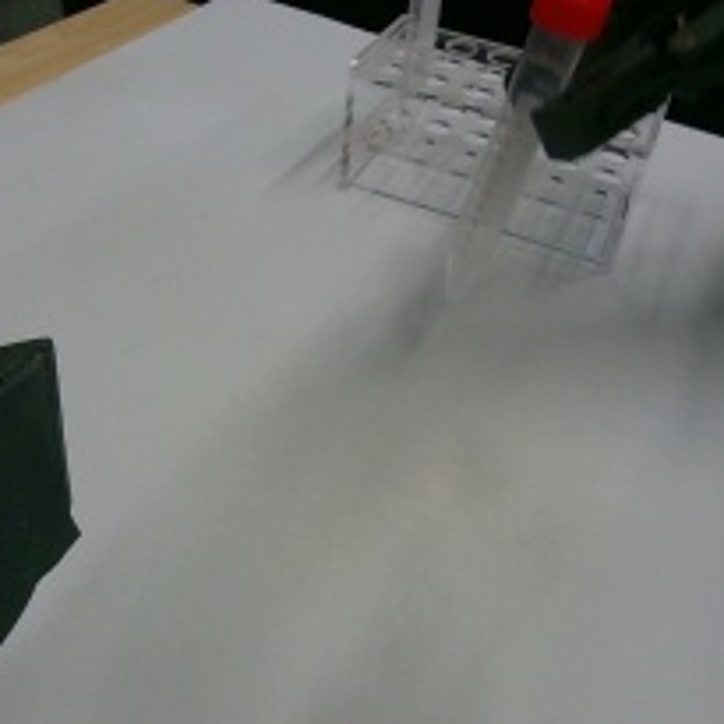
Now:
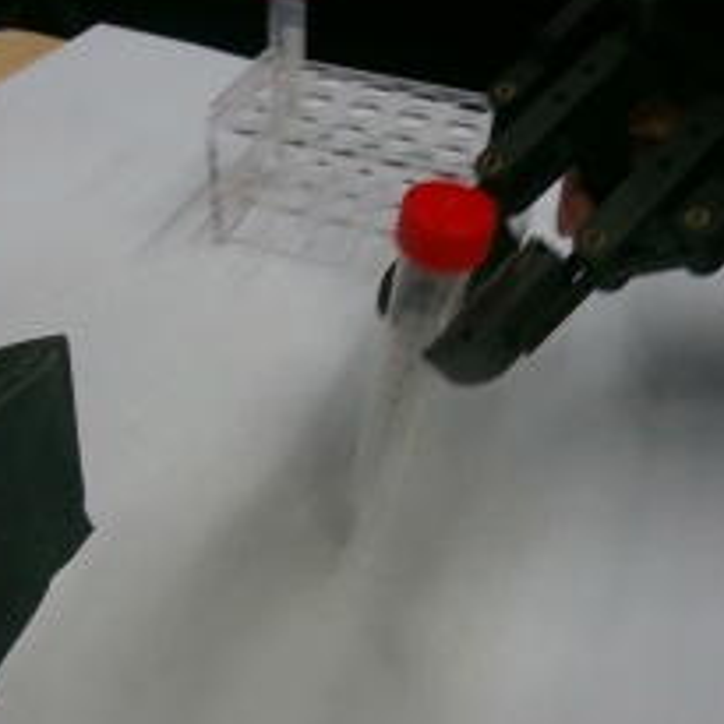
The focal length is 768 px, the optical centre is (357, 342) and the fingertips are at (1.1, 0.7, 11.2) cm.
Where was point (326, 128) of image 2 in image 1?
[456, 87]
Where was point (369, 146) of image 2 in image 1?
[495, 105]
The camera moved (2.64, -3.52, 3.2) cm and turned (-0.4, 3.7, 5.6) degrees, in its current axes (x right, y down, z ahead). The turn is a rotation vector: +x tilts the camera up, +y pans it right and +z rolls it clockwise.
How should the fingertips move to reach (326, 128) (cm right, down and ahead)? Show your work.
Same point in image 1: (456, 87)
Lens distortion: small
Corrected for the turn = (456, 87) rotated by (0.4, -3.7, -5.6) degrees = (381, 76)
Parallax in x = 381 - 326 = 55 px
Pixels from centre = 381 - 357 = 24 px
Depth = (focal length * move right - pixels from centre * move ahead) / parallax = (768 * 2.64 - 24 * 3.2) / 55 = (2027.52 - 76.8) / 55 = 1950.72 / 55 = 35.5 cm
Right of the camera = (x - centre x) * depth / focal length = (326 - 357) * 35.5 / 768 = -1.4 cm
Down from the camera = (y - centre y) * depth / focal length = (128 - 342) * 35.5 / 768 = -9.9 cm
From the fingertips = (right, down, depth) - fingertips = (-1.4, -9.9, 35.5) - (1.1, 0.7, 11.2) = (-2.5, -10.6, 24.3) cm
Is that point where the fingertips would close? no
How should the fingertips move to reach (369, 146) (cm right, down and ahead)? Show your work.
Same point in image 1: (495, 105)
Lens distortion: small
Corrected for the turn = (495, 105) rotated by (0.4, -3.7, -5.6) degrees = (421, 91)
Parallax in y = 91 - 146 = -55 px
Pixels from centre = 91 - 342 = -251 px
Depth = (focal length * move down - pixels from centre * move ahead) / parallax = (768 * (-3.52) - (-251) * 3.2) / (-55) = (-2703.36 - (-803.2)) / (-55) = -1900.16 / (-55) = 34.5 cm
Right of the camera = (x - centre x) * depth / focal length = (369 - 357) * 34.5 / 768 = 0.5 cm
Down from the camera = (y - centre y) * depth / focal length = (146 - 342) * 34.5 / 768 = -8.8 cm
From the fingertips = (right, down, depth) - fingertips = (0.5, -8.8, 34.5) - (1.1, 0.7, 11.2) = (-0.6, -9.5, 23.3) cm
Is that point where the fingertips would close? no
